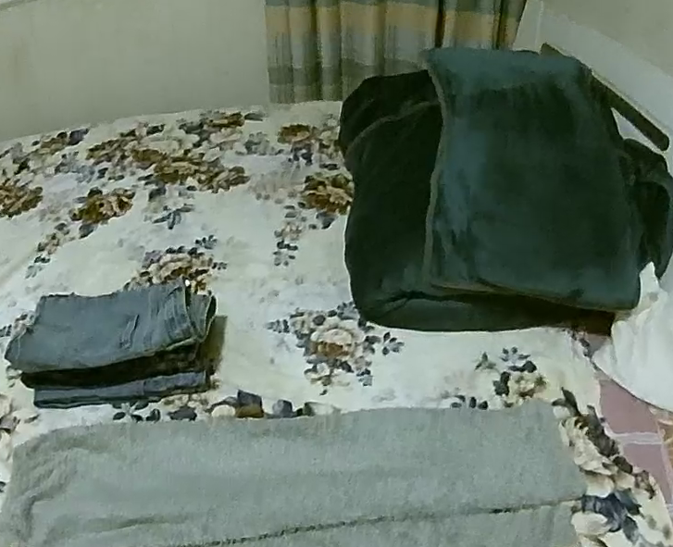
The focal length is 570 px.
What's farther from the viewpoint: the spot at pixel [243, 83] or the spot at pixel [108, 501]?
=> the spot at pixel [243, 83]
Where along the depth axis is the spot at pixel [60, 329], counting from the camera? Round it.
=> approx. 88 cm
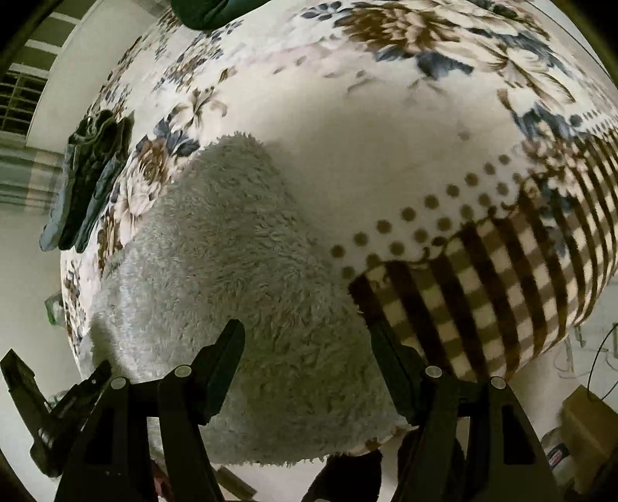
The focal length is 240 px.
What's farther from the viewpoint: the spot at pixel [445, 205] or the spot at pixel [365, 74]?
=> the spot at pixel [365, 74]
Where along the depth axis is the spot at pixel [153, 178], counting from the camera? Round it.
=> approx. 28 cm
